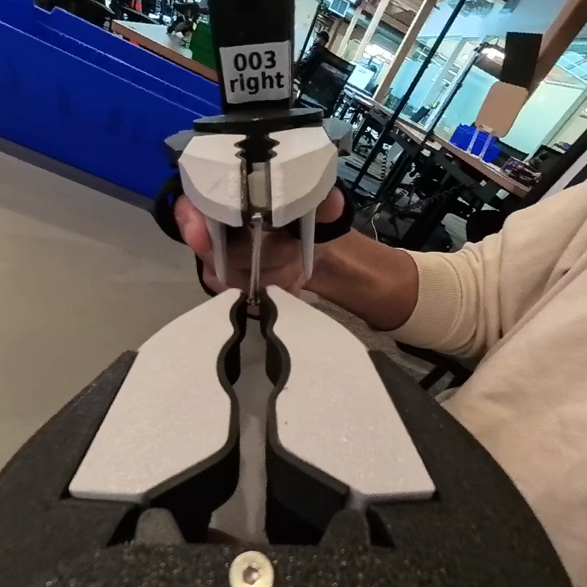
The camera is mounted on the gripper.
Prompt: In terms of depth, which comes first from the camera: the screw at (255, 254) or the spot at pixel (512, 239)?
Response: The closer one is the screw at (255, 254).

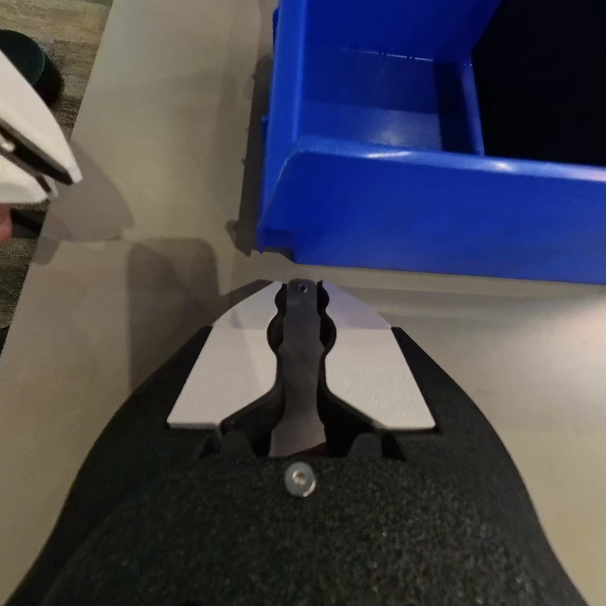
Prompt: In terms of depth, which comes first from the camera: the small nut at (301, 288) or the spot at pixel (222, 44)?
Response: The closer one is the small nut at (301, 288).

